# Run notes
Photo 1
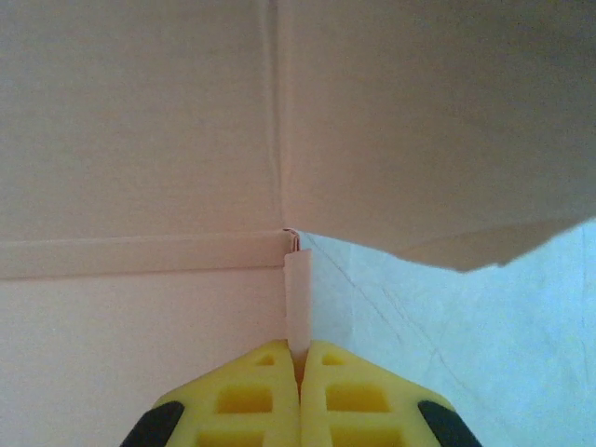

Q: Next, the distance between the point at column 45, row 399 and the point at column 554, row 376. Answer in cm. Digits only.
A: 18.0
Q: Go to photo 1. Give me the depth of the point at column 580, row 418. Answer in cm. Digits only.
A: 12.9
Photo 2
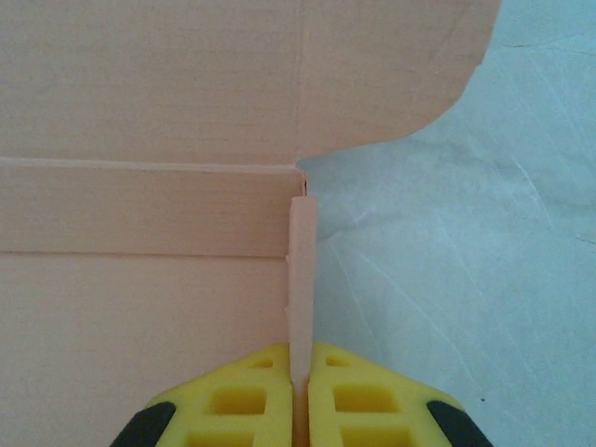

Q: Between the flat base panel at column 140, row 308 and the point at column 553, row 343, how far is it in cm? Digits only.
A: 14.2
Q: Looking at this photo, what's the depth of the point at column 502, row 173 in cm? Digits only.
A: 12.8
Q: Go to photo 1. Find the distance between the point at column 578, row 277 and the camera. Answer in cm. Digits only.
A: 13.4
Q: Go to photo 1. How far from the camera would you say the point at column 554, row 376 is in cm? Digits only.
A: 13.1
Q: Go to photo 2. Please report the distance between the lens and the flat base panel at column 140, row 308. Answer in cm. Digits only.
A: 12.6
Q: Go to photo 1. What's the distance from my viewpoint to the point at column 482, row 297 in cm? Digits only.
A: 13.2
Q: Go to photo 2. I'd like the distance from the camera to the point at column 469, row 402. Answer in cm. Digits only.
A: 12.3
